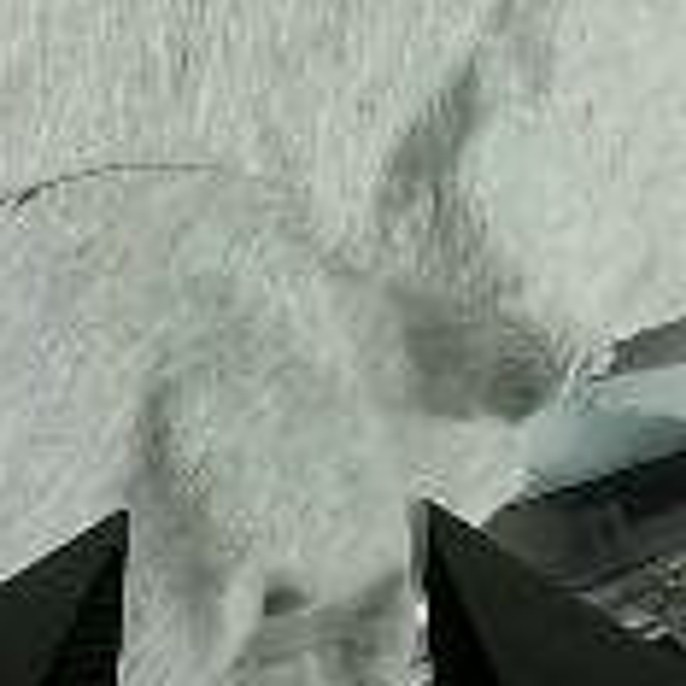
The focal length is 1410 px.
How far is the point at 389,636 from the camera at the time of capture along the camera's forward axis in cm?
34.7

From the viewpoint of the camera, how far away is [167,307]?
0.246 m

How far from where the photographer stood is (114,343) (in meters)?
0.241

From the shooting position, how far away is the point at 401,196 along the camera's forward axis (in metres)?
0.285

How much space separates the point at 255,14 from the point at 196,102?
18mm

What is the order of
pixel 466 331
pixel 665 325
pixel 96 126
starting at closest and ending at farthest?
pixel 96 126 → pixel 466 331 → pixel 665 325

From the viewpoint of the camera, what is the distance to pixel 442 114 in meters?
0.285

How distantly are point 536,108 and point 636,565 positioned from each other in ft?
0.882

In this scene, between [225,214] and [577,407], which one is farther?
[577,407]

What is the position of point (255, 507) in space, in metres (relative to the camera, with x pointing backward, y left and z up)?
(-0.280, 0.018, -0.033)

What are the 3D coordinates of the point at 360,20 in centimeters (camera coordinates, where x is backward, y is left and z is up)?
(-25.4, -0.3, 5.8)

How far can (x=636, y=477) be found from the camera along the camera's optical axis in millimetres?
491

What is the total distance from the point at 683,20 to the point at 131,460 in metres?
0.180

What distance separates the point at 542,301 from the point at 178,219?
103 millimetres

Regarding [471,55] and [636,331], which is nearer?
[471,55]

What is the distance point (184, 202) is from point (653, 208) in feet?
0.599

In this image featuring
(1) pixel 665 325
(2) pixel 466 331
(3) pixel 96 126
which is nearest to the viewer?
(3) pixel 96 126

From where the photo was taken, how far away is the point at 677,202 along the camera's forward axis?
39.0 centimetres

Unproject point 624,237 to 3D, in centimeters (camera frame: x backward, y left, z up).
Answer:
(-37.6, -7.4, 2.8)

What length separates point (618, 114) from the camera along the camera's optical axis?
34.4cm

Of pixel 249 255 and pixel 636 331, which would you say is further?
pixel 636 331

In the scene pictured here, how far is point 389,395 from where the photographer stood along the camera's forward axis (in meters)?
0.325

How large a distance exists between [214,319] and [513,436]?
0.449 ft
